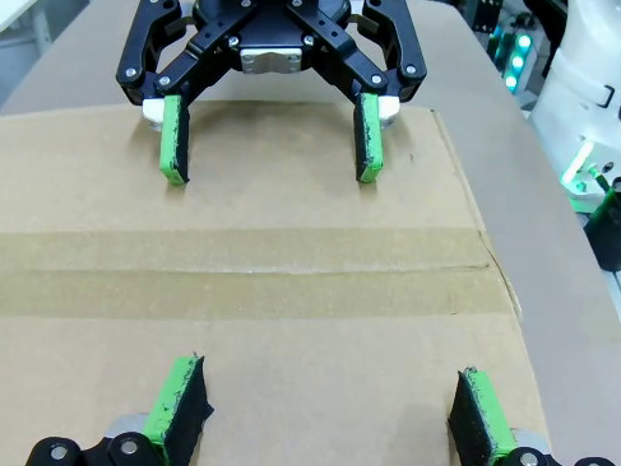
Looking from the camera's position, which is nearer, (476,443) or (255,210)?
(476,443)

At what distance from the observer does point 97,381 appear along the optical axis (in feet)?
0.49

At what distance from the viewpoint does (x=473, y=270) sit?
193mm

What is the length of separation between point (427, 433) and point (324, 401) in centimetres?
3.8

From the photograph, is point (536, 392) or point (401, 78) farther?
point (401, 78)

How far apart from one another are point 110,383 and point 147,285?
0.145 ft

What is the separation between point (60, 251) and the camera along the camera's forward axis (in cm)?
18.8

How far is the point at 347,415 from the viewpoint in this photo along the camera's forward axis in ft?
0.49

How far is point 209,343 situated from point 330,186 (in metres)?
0.10

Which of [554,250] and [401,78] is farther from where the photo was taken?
[554,250]

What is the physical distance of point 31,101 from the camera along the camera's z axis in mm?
452

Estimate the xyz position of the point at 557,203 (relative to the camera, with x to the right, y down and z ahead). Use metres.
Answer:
(0.230, -0.030, 0.388)

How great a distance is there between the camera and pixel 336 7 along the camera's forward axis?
220 millimetres

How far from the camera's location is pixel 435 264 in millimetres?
194

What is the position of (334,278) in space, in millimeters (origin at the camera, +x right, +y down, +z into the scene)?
(10, 18, 187)

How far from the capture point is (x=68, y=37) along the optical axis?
0.56 metres

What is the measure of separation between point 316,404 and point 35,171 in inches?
7.58

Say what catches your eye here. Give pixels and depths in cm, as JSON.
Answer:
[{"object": "box", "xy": [213, 318], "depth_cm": 17.2}]
